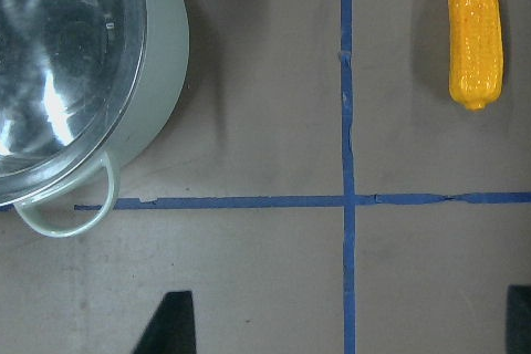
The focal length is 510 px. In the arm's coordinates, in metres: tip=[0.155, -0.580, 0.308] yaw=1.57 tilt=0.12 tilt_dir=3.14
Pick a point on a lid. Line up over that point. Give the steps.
Lid: at (49, 14)
Going straight down, the gripper lands at: (324, 189)
Error right in the image ~ -0.218 m
Error up in the image ~ 0.152 m
Image right, in the arm's axes = (cos(yaw), sin(yaw)) = (cos(1.57), sin(1.57)) = (0.001, 1.000)
Image up, in the arm's axes = (-sin(yaw), cos(yaw)) = (-1.000, 0.001)
Move = error right * image right + error up * image up = -0.218 * (0.001, 1.000) + 0.152 * (-1.000, 0.001) = (-0.152, -0.218) m
Target = tip + move = (0.155, -0.580) + (-0.152, -0.218) = (0.003, -0.798) m
Distance to move = sqrt((-0.152)**2 + (-0.218)**2) = 0.266 m
Lined up before moving (within 0.02 m)? 0.266 >= 0.02, so no
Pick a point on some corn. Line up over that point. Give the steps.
Corn: at (475, 16)
Going straight down, the gripper lands at: (324, 189)
Error right in the image ~ 0.129 m
Error up in the image ~ 0.147 m
Image right, in the arm's axes = (cos(yaw), sin(yaw)) = (cos(1.57), sin(1.57)) = (0.001, 1.000)
Image up, in the arm's axes = (-sin(yaw), cos(yaw)) = (-1.000, 0.001)
Move = error right * image right + error up * image up = 0.129 * (0.001, 1.000) + 0.147 * (-1.000, 0.001) = (-0.147, 0.129) m
Target = tip + move = (0.155, -0.580) + (-0.147, 0.129) = (0.008, -0.451) m
Distance to move = sqrt((-0.147)**2 + 0.129**2) = 0.196 m
Lined up before moving (within 0.02 m)? 0.196 >= 0.02, so no
